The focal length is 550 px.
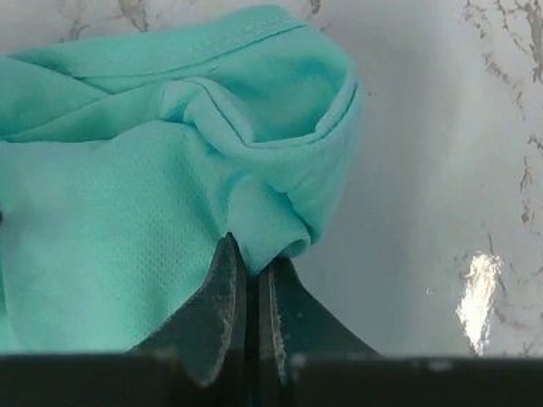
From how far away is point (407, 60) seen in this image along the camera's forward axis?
0.624 feet

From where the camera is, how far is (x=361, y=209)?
19.9 centimetres

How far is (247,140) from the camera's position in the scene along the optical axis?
143 millimetres

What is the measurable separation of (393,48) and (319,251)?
78 millimetres

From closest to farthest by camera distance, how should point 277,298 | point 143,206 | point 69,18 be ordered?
point 277,298
point 143,206
point 69,18

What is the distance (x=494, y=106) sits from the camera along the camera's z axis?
0.185m

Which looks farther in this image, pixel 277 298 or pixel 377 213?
pixel 377 213

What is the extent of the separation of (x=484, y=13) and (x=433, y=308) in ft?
0.340

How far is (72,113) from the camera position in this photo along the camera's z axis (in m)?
0.186

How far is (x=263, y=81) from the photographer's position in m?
0.162

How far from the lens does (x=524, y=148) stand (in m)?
0.184

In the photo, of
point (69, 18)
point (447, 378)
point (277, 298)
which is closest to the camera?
point (447, 378)

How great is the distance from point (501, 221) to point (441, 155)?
30mm

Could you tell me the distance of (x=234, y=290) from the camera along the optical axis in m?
0.107

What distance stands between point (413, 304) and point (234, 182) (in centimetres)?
9.0

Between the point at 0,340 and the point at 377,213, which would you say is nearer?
the point at 0,340

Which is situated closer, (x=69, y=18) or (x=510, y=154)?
(x=510, y=154)

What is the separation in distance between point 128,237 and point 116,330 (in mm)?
28

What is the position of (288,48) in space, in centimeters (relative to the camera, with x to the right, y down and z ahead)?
(0.5, -4.5, 15.7)

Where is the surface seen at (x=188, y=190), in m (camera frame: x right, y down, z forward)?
(-0.023, -0.004, 0.152)

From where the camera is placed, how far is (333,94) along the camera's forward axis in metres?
0.154

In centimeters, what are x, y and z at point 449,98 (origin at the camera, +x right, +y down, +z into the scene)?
(6.2, -3.6, 18.8)

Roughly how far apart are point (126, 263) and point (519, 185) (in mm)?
131
